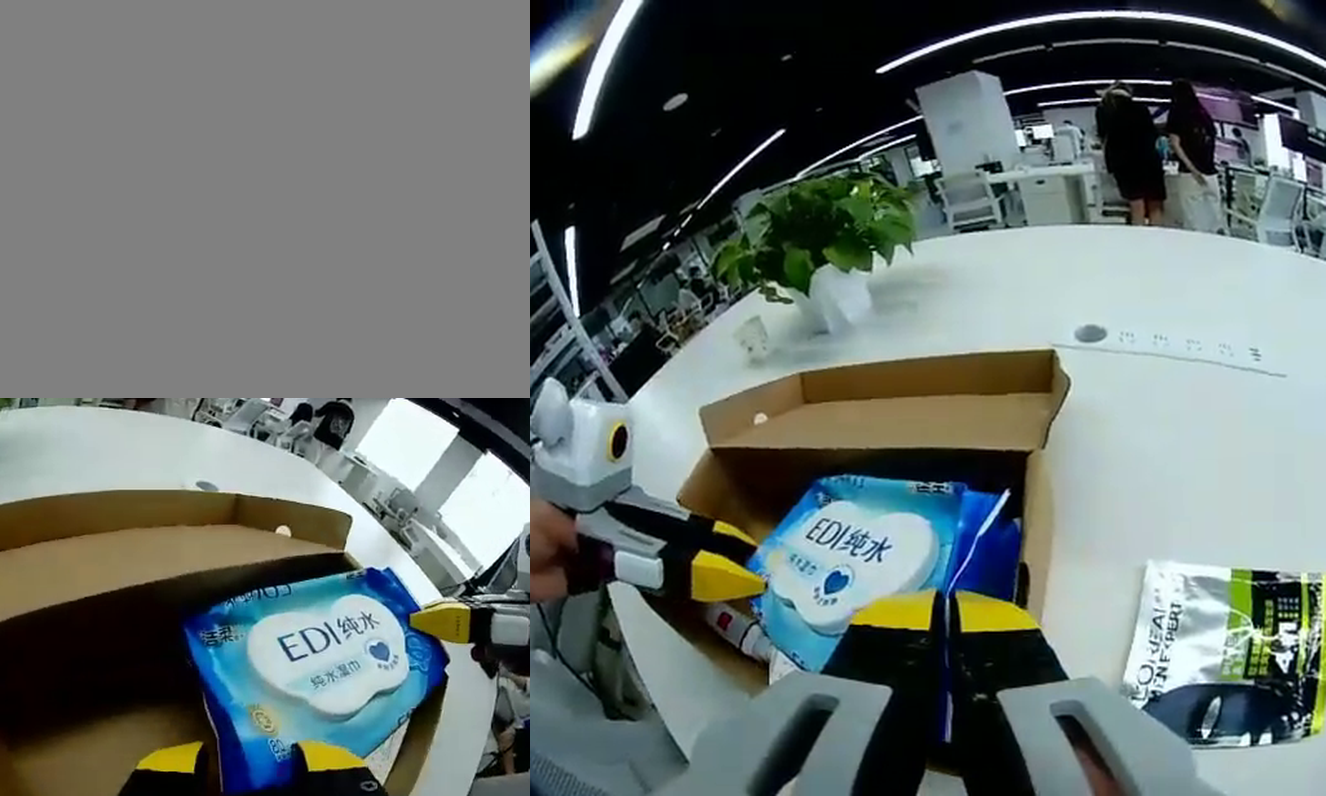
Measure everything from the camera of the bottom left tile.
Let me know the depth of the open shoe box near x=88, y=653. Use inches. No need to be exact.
5 inches
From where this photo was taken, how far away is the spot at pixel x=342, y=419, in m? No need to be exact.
3.05 metres
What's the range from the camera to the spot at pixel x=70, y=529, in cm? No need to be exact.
19 centimetres
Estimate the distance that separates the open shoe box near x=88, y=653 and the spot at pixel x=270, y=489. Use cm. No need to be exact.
53 centimetres
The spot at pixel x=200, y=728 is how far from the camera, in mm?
161 millimetres
